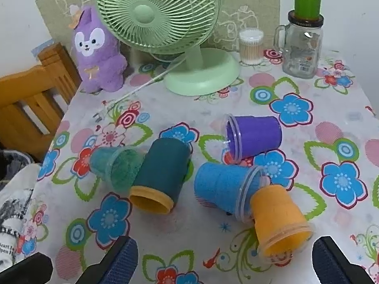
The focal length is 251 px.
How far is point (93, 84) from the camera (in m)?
0.529
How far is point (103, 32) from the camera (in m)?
0.449
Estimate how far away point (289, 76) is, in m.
0.509
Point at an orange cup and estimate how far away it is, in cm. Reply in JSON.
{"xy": [277, 217], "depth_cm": 27.8}
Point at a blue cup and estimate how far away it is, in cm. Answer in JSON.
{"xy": [227, 185], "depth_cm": 31.0}
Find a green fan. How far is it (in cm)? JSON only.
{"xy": [162, 12], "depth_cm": 30.5}
